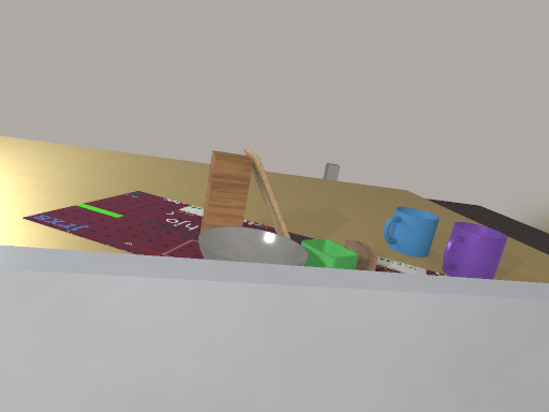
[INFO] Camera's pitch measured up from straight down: 76°
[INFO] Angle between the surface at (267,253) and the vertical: 43°
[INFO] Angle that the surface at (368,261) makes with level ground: 90°
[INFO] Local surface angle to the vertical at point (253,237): 24°
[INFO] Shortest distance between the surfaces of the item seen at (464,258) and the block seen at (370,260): 11.6 centimetres
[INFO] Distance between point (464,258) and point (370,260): 16.6 centimetres
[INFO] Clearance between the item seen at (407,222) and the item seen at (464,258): 4.2 centimetres
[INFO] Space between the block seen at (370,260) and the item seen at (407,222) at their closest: 8.3 centimetres
